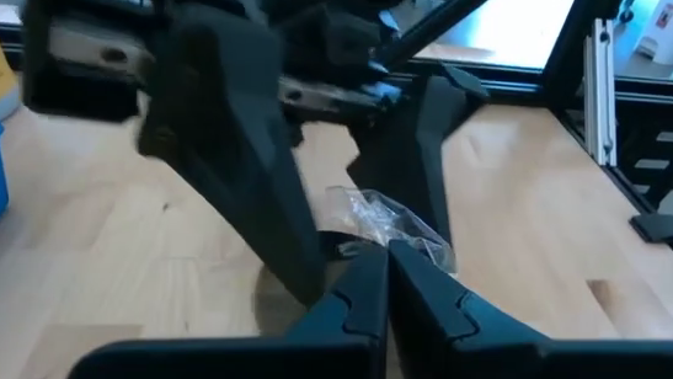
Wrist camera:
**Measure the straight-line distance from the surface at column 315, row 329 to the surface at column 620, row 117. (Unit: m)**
I'd say 0.528 meters.

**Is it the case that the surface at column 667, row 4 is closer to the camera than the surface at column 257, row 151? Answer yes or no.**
no

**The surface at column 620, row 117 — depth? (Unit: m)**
0.454 meters.

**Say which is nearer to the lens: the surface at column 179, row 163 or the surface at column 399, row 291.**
Should be the surface at column 399, row 291.

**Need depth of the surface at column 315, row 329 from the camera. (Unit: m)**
Approximately 0.062 meters.

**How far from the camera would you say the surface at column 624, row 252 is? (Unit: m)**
Approximately 0.284 meters.

